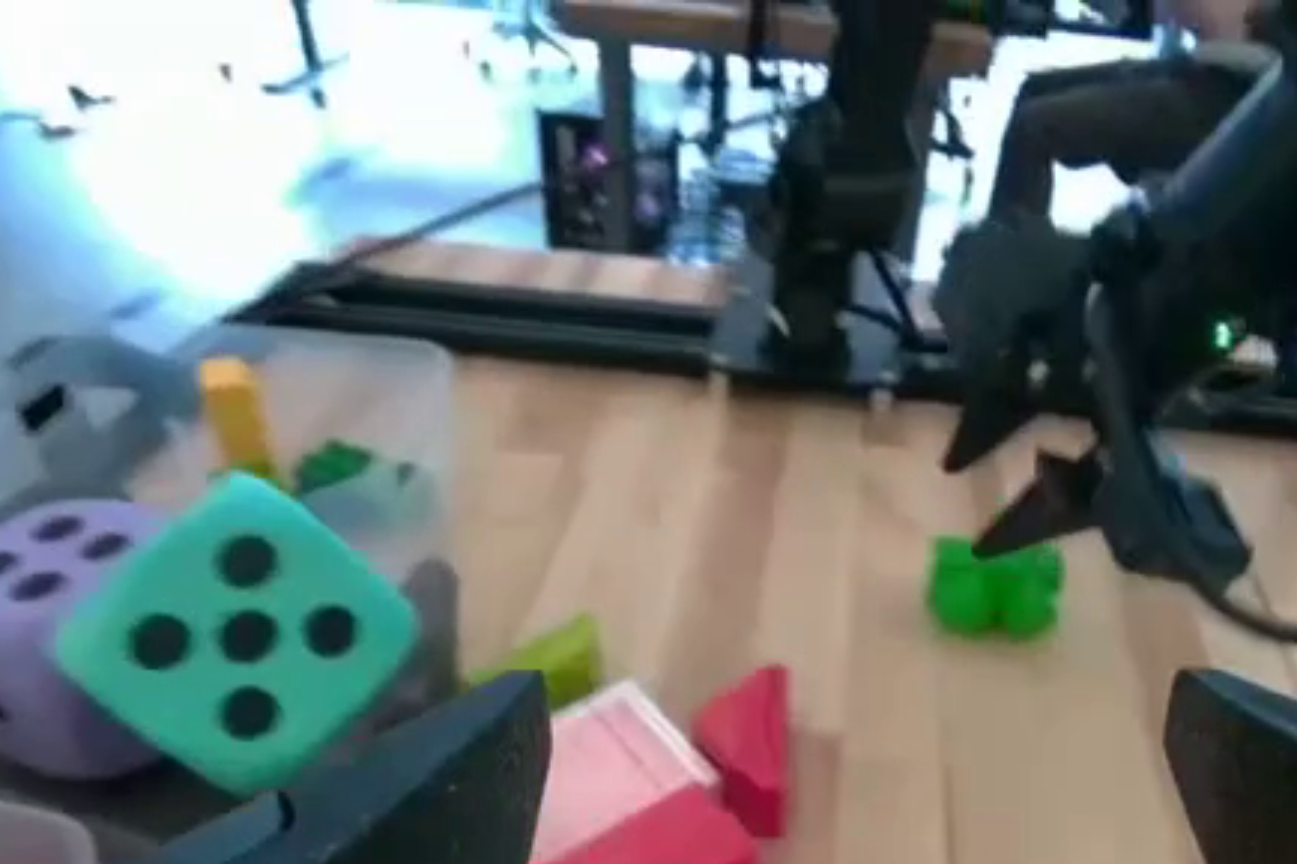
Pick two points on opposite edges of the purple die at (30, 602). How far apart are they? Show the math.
Actual size ≈ 9.7 cm
Edges: (28, 766), (32, 509)
Size in the image = √((32 - 28)² + (766 - 509)²) = 257 px
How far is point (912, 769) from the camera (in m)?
0.407
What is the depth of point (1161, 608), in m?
0.497
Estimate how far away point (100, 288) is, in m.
2.569
